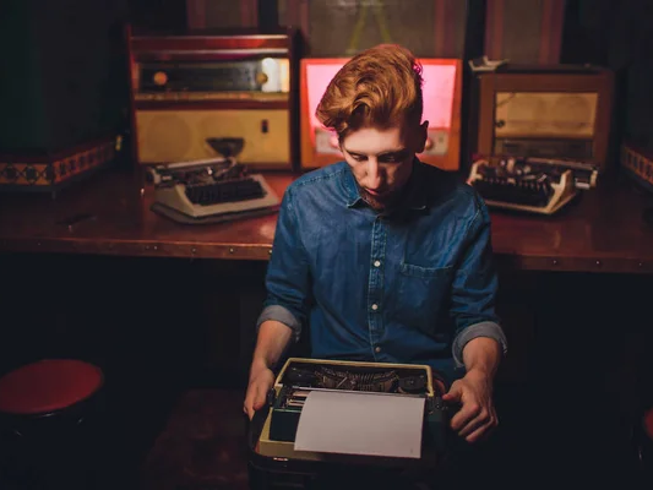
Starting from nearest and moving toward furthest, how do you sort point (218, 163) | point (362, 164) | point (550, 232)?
point (362, 164)
point (550, 232)
point (218, 163)

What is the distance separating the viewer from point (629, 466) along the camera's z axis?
284 centimetres

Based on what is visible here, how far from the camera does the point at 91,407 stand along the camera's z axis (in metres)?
2.26

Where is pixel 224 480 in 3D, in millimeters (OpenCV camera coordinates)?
(-401, 930, 2783)

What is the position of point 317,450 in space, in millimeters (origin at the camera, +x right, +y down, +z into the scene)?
(-17, 398, 1365)

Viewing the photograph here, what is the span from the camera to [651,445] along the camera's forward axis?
1982 millimetres

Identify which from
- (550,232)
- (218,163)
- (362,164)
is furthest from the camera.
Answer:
(218,163)

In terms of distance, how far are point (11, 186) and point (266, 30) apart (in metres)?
1.36

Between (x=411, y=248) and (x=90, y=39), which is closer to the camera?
(x=411, y=248)

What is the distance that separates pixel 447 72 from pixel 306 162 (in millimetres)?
774

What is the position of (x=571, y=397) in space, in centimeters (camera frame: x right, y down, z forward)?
(108, 67, 309)

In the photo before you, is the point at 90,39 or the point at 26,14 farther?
the point at 90,39

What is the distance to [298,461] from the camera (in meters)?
1.47

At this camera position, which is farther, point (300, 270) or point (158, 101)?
point (158, 101)

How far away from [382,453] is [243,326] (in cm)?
197

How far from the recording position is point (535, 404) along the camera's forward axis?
322 cm

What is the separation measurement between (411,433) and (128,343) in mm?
2217

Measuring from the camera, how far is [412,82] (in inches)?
66.7

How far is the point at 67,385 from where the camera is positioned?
2.28m

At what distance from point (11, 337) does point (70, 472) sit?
0.65 metres

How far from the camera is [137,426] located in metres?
3.15

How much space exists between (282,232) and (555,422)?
1.80 meters

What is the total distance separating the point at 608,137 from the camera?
3128mm
